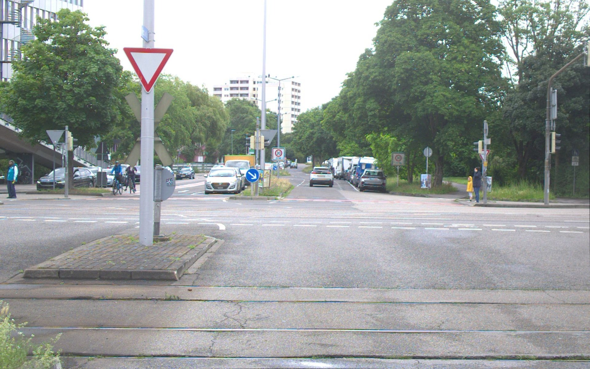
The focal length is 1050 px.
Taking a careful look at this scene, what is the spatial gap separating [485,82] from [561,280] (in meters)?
52.5

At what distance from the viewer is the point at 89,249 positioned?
16.6 m

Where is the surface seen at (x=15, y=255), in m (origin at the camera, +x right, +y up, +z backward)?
(-4.27, -1.14, -16.24)

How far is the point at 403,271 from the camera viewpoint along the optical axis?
1492 cm

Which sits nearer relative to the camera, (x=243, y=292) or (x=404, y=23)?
(x=243, y=292)

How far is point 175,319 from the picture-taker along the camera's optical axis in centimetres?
1044

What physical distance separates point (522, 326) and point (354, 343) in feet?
6.84

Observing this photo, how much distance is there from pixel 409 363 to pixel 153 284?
566cm

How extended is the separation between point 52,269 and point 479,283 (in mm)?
5622

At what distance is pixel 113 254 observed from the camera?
51.7 feet

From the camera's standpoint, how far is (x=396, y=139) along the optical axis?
260 feet

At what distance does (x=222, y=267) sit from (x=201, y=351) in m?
6.33

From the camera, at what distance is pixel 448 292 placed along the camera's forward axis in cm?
1312

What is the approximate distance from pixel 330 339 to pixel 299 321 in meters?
0.97

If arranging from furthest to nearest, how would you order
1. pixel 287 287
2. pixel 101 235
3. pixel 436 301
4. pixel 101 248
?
pixel 101 235, pixel 101 248, pixel 287 287, pixel 436 301

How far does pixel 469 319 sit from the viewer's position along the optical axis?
10708 millimetres

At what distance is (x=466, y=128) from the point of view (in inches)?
2538

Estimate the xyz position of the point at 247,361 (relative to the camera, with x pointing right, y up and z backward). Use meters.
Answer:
(-0.36, -1.42, -8.33)

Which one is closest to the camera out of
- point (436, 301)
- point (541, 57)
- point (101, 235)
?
point (436, 301)

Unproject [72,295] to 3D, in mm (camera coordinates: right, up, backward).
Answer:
(-2568, -1326, -12239)

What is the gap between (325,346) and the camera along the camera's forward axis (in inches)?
352

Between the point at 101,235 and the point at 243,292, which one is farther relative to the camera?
the point at 101,235
